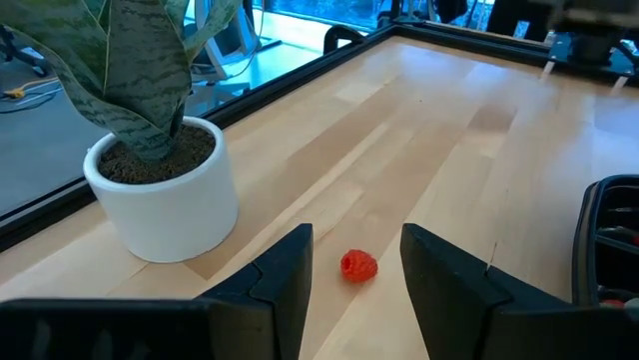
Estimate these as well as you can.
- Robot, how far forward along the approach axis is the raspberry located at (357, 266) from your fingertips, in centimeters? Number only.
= 9.9
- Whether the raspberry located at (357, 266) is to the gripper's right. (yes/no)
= yes
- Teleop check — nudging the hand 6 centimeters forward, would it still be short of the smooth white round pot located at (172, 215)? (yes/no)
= yes
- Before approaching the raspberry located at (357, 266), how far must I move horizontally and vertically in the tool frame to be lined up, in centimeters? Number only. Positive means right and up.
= 1.5, -7.8
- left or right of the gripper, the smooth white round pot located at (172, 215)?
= left
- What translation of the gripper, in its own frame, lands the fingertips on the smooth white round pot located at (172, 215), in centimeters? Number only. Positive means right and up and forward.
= -11.0, -3.7, 9.7
